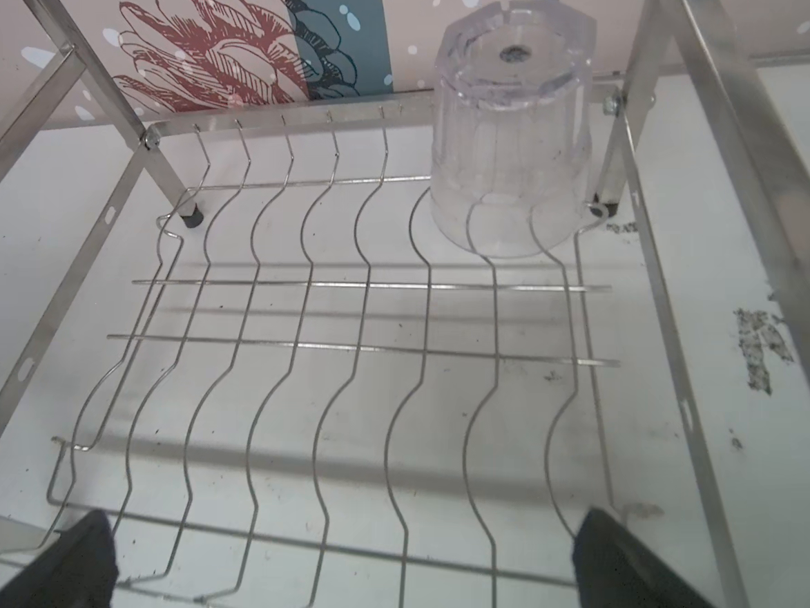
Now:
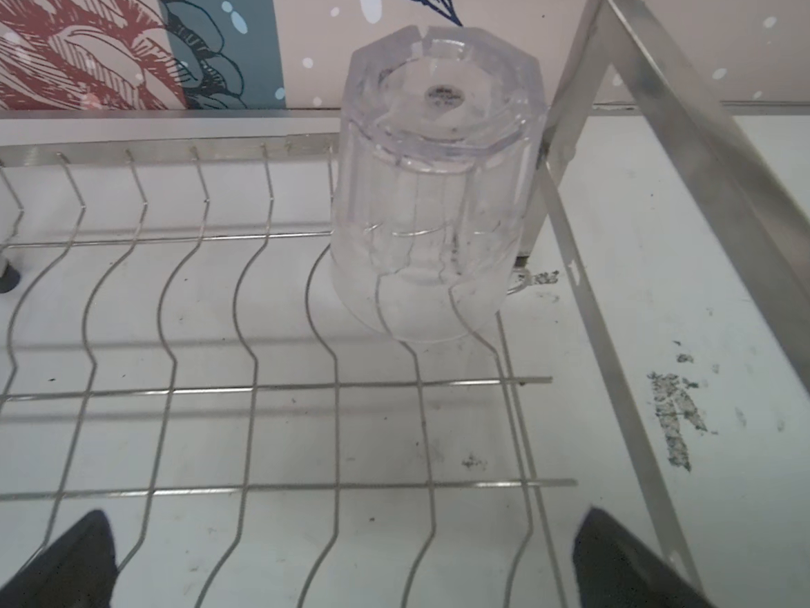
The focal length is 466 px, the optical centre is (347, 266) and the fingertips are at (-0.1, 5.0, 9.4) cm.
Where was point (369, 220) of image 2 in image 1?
[457, 156]
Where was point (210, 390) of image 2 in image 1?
[336, 282]
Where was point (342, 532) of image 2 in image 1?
[426, 382]
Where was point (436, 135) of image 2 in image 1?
[503, 80]
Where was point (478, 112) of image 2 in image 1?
[541, 63]
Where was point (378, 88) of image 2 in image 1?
[464, 53]
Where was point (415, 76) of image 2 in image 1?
[494, 40]
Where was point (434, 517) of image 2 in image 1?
[496, 379]
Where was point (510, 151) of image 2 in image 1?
[563, 91]
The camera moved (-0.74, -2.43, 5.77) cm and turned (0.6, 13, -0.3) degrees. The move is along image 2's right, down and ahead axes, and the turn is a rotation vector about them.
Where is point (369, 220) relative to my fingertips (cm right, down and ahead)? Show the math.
Same point in image 1: (457, 156)
Lens distortion: small, but non-square pixels can throw off triangulation
Depth by eye ≈ 17.5 cm
Right of the camera = (x - centre x) × depth / focal length = (369 - 347) × 17.5 / 466 = 0.8 cm
Down from the camera = (y - centre y) × depth / focal length = (220 - 266) × 17.5 / 466 = -1.7 cm
From the fingertips = (right, down, depth) - fingertips = (0.8, -1.7, 17.5) - (-0.1, 5.0, 9.4) = (0.9, -6.7, 8.1) cm
Between the fingers? no
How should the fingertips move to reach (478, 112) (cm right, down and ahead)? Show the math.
Same point in image 1: (541, 63)
Lens distortion: small
Without the rotation = (541, 63) rotated by (-0.6, -13, 0.3) degrees = (426, 82)
Disparity in x = 426 - 478 = -52 px
Pixels from centre = 426 - 347 = 79 px
Depth = (focal length × move right - pixels from centre × move ahead) / disparity = (466 × (-0.74) - 79 × 5.77) / (-52) = (-344.84 - 455.83) / (-52) = -800.67 / (-52) = 15.4 cm
Right of the camera ≈ 4.3 cm
Down from the camera ≈ -4.8 cm
From the fingertips = (right, down, depth) - fingertips = (4.3, -4.8, 15.4) - (-0.1, 5.0, 9.4) = (4.4, -9.8, 6.0) cm
Between the fingers? no
